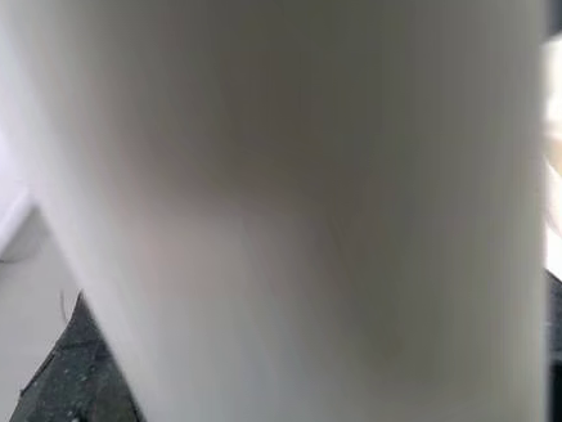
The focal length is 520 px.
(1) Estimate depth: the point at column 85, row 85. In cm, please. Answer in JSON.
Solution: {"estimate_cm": 4.4}
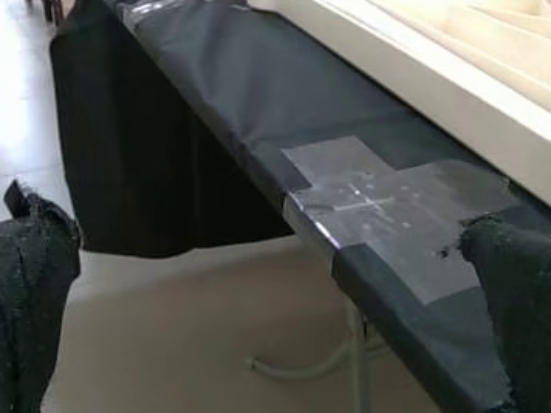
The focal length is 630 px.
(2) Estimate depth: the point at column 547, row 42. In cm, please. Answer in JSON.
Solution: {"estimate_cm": 52.1}
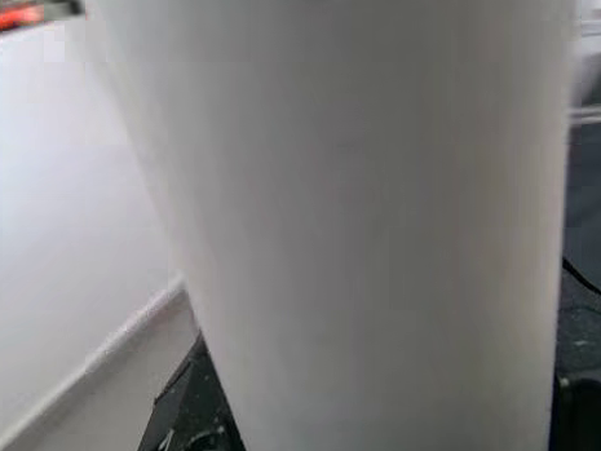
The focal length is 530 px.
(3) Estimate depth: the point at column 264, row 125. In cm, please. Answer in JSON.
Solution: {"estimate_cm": 4.7}
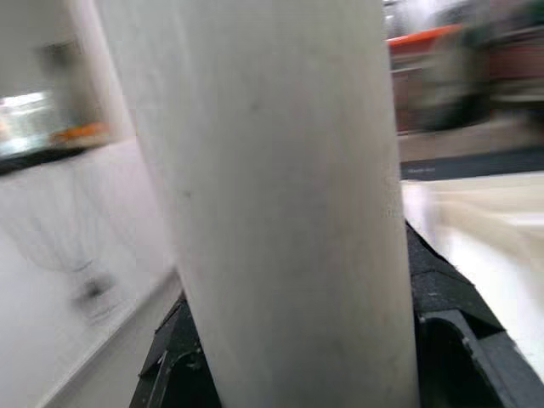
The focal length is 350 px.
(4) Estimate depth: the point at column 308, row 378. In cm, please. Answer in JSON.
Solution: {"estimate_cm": 5.6}
